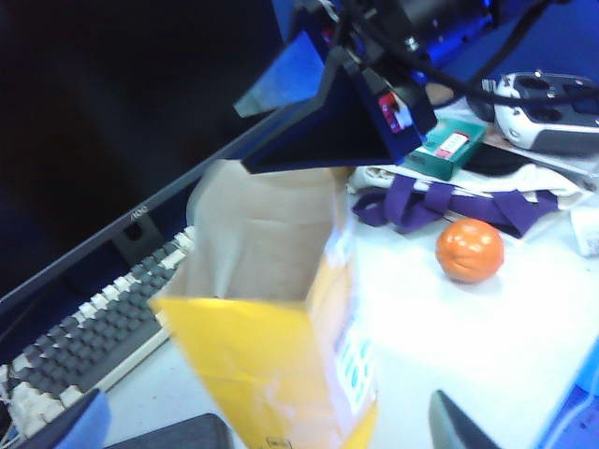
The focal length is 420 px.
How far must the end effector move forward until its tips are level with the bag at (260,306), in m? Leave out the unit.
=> 0.118
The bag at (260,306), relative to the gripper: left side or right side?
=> left
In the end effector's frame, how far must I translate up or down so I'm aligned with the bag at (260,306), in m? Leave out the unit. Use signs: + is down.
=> 0.073
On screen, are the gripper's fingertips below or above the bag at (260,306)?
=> below
